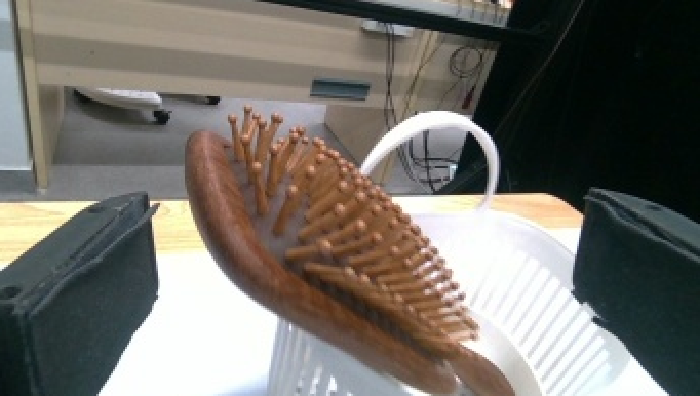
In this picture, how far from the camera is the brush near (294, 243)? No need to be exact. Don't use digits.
twelve centimetres
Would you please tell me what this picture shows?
A brown wooden hairbrush with ball-tipped bristles is seen between two dark gripper fingers, above a white plastic basket with a handle on a table.
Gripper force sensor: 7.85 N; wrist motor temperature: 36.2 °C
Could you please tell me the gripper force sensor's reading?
7.85 N
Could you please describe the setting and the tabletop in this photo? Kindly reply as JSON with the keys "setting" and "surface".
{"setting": "indoor workspace with a desk and cables in the background", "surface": "table with a light wood edge and a white covering"}
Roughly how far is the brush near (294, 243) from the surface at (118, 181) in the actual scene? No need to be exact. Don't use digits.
one hundred forty-two centimetres
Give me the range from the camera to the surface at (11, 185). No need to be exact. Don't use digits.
one hundred eighteen centimetres
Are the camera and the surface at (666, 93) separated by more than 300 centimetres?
no
